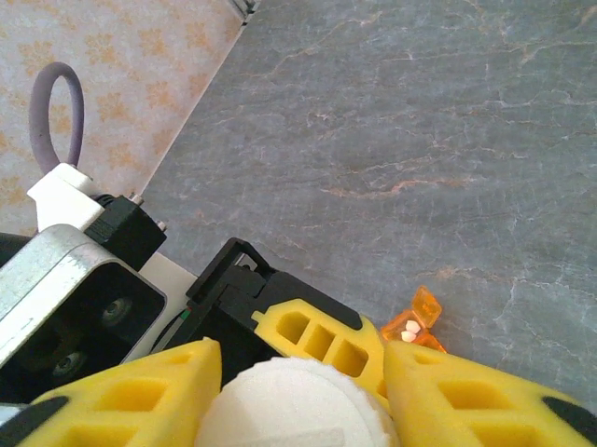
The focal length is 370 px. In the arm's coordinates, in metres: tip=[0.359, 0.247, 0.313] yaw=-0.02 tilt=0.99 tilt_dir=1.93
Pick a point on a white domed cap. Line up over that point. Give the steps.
White domed cap: pixel (284, 402)
Going straight down, the gripper lands at: (303, 357)
Error right in the picture ≈ 0.004 m
Error up in the picture ≈ -0.010 m
Picture right, in the arm's axes = (cos(yaw), sin(yaw)) = (cos(-0.02), sin(-0.02)) = (1.000, -0.020)
Picture up, in the arm's axes = (-sin(yaw), cos(yaw)) = (0.020, 1.000)
Move = error right × picture right + error up × picture up = 0.004 × (1.000, -0.020) + (-0.010) × (0.020, 1.000) = (0.004, -0.010) m
New position = tip + move = (0.359, 0.247) + (0.004, -0.010) = (0.363, 0.237) m
Distance to move = √(0.004² + (-0.010)²) = 0.011 m
Lined up to begin with (within 0.02 m)? 0.011 < 0.02, so yes
